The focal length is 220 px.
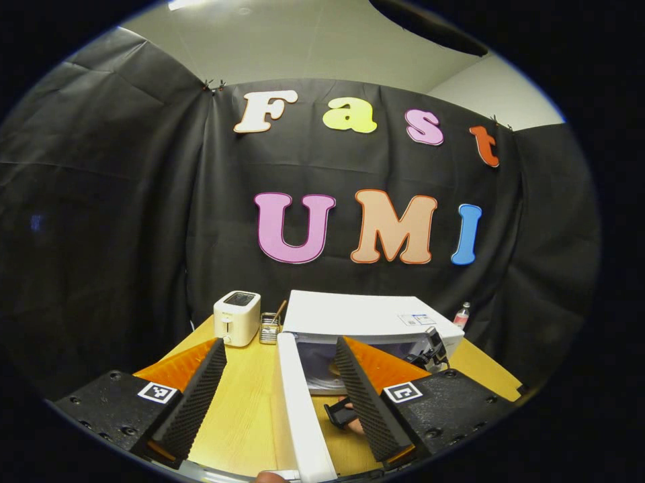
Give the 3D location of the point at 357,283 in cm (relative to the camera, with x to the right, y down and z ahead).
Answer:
(13.8, 18.3, 81.6)

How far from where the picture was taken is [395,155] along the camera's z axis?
79.1cm

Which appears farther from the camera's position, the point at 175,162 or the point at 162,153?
the point at 175,162

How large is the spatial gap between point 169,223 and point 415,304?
0.90 meters

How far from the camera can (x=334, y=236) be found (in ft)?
2.64

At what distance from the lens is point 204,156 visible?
77.0 cm

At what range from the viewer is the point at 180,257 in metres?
0.74

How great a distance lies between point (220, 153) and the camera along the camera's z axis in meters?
0.78

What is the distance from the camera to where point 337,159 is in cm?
79.3

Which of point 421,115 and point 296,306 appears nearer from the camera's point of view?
point 296,306

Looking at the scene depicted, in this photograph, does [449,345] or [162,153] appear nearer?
[449,345]

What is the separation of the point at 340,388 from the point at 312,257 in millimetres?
534

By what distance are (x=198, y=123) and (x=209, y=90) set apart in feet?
0.90

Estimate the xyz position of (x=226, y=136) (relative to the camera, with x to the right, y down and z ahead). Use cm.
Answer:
(-40.2, -53.9, 77.8)

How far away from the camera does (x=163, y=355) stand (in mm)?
589

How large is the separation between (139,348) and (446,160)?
4.998 feet

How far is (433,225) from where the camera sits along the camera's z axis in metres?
0.80

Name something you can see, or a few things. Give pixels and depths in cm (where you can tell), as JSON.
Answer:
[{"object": "open microwave door", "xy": [299, 416]}, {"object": "white toaster", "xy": [237, 318], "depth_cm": 55.7}, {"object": "wooden table", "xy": [242, 416]}]
